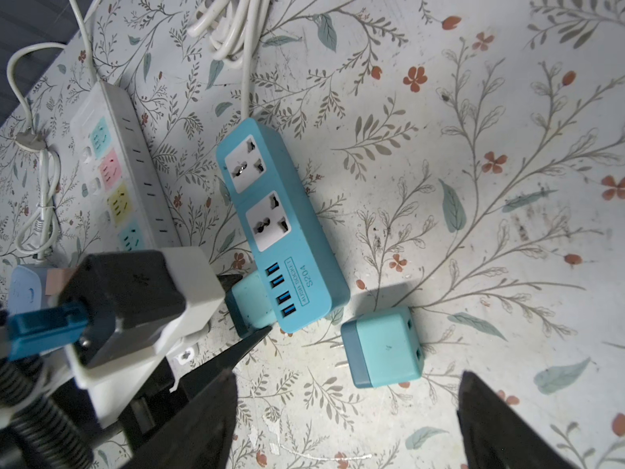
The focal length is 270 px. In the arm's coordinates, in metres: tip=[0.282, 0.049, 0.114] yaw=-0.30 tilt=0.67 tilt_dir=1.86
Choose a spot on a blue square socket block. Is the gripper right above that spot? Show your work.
Blue square socket block: at (381, 346)
Spot straight below the gripper: (396, 328)
Gap right in the picture: about -0.009 m
Gap up in the picture: about -0.011 m
Picture right, in the arm's axes = (cos(yaw), sin(yaw)) = (cos(-0.30), sin(-0.30)) = (0.955, -0.296)
Picture up, in the arm's axes = (-sin(yaw), cos(yaw)) = (0.296, 0.955)
Move = gap right * picture right + gap up * picture up = -0.009 * (0.955, -0.296) + (-0.011) * (0.296, 0.955) = (-0.012, -0.008) m
Target = tip + move = (0.282, 0.049) + (-0.012, -0.008) = (0.270, 0.041) m
Distance to move = sqrt((-0.012)^2 + (-0.008)^2) = 0.014 m
Lined up (within 0.02 m)? 0.014 < 0.02, so yes
